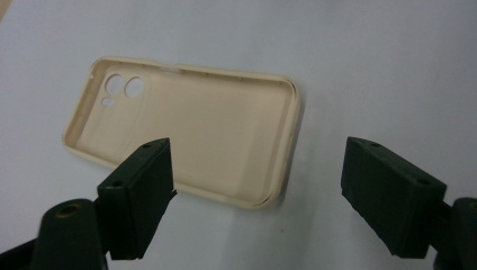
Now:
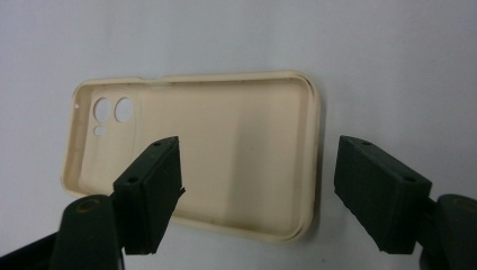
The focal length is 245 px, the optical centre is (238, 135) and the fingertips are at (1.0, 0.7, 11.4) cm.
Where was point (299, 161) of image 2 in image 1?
[275, 148]
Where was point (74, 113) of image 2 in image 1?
[88, 82]
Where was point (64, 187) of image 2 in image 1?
[64, 144]
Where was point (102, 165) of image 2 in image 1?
[103, 133]
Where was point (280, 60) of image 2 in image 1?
[275, 67]
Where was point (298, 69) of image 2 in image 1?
[287, 75]
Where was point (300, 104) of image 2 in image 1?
[284, 104]
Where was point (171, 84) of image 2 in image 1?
[181, 72]
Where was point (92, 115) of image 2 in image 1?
[104, 87]
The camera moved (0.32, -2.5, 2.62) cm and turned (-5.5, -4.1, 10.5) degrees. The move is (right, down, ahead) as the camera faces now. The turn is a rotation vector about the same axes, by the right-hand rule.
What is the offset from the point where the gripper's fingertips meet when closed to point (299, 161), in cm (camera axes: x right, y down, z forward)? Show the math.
In image 1: (275, 148)
Lens distortion: small
With the camera's turn undone = (275, 148) rotated by (5.5, 4.1, -10.5) degrees = (293, 116)
Disparity in y = 116 − 161 = -45 px
Pixels from centre = 116 − 135 = -19 px
Depth = (focal length × move down − pixels from centre × move ahead) ÷ disparity = (245 × (-2.5) − (-19) × 2.62) ÷ (-45) = (-612.5 − (-49.78)) ÷ (-45) = -562.72 ÷ (-45) = 12.5 cm
Right of the camera = (x − centre x) × depth ÷ focal length = (299 − 238) × 12.5 ÷ 245 = 3.1 cm
Down from the camera = (y − centre y) × depth ÷ focal length = (161 − 135) × 12.5 ÷ 245 = 1.3 cm
From the fingertips = (right, down, depth) − fingertips = (3.1, 1.3, 12.5) − (1.0, 0.7, 11.4) = (2.1, 0.6, 1.1) cm
If I closed now, would that point be between the fingertips? maybe
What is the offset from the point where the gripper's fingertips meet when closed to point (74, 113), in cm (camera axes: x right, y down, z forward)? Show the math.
In image 1: (88, 82)
Lens distortion: small
With the camera's turn undone = (88, 82) rotated by (5.5, 4.1, -10.5) degrees = (99, 86)
Disparity in y = 86 − 113 = -27 px
Pixels from centre = 86 − 135 = -49 px
Depth = (focal length × move down − pixels from centre × move ahead) ÷ disparity = (245 × (-2.5) − (-49) × 2.62) ÷ (-27) = (-612.5 − (-128.38)) ÷ (-27) = -484.12 ÷ (-27) = 17.9 cm
Right of the camera = (x − centre x) × depth ÷ focal length = (74 − 238) × 17.9 ÷ 245 = -12.0 cm
Down from the camera = (y − centre y) × depth ÷ focal length = (113 − 135) × 17.9 ÷ 245 = -1.6 cm
From the fingertips = (right, down, depth) − fingertips = (-12.0, -1.6, 17.9) − (1.0, 0.7, 11.4) = (-13.0, -2.3, 6.5) cm
If I closed now, would that point be between the fingertips? no
